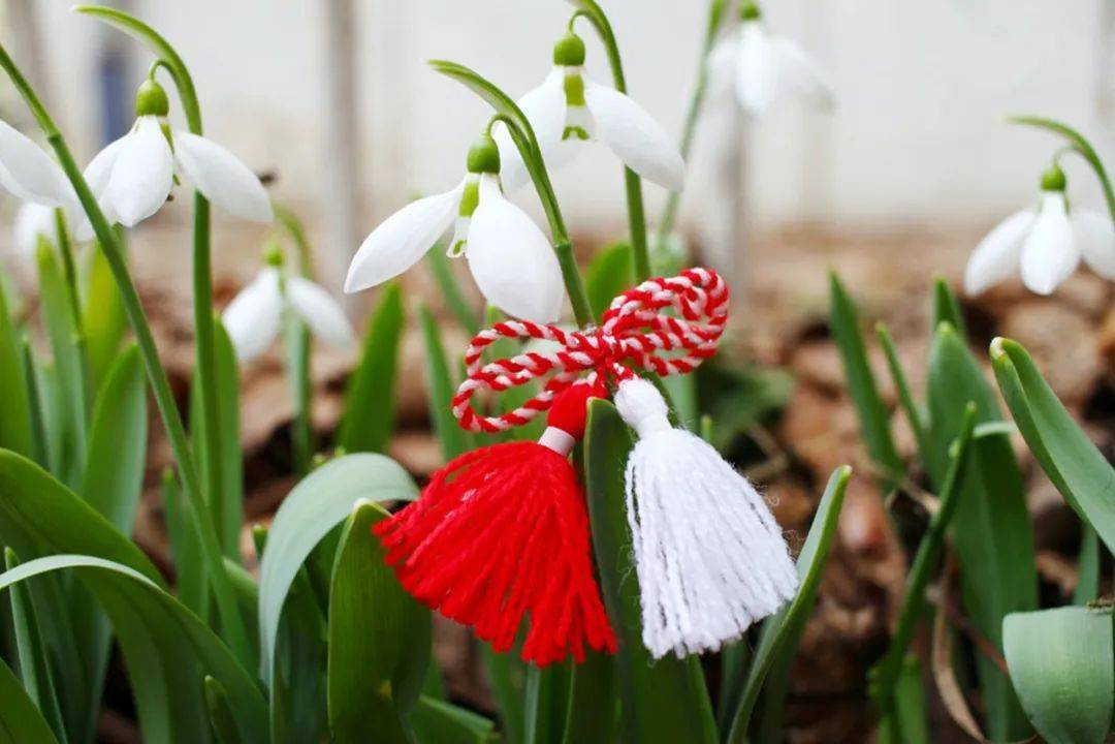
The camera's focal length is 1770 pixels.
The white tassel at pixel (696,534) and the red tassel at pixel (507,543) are 28 mm apart.
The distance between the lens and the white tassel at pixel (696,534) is 249 mm.
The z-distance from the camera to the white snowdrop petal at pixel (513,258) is 259 mm.
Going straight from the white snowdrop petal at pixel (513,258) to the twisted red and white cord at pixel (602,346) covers 22 mm.
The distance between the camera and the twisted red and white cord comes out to 271 mm.
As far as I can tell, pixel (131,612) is 300 mm from the camera.
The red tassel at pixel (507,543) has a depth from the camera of 257 mm.
